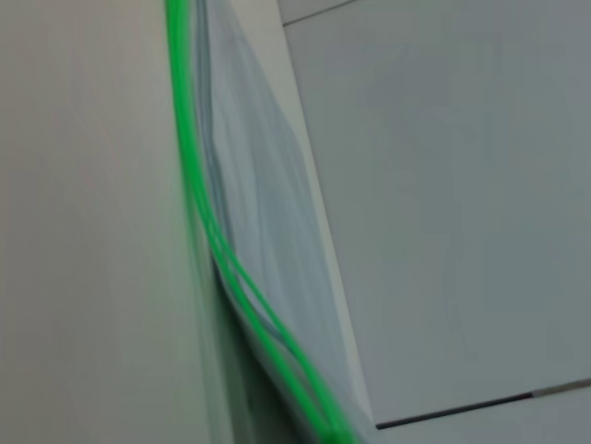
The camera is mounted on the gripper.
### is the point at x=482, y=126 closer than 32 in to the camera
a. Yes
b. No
a.

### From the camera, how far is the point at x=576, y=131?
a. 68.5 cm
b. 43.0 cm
b.

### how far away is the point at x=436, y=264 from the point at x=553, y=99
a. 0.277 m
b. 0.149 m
b.

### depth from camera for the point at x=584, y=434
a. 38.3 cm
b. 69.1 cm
a.

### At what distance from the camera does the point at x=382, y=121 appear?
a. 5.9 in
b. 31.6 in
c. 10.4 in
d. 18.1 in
d.

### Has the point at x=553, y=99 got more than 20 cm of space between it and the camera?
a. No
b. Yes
b.

